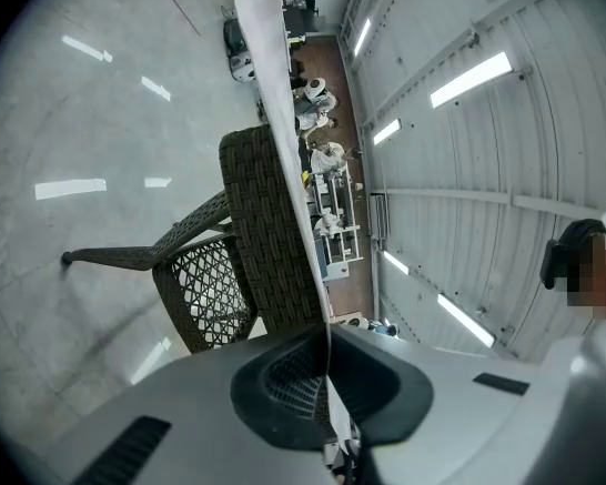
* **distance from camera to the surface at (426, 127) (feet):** 7
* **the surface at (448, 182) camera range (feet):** 7
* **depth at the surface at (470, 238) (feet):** 6
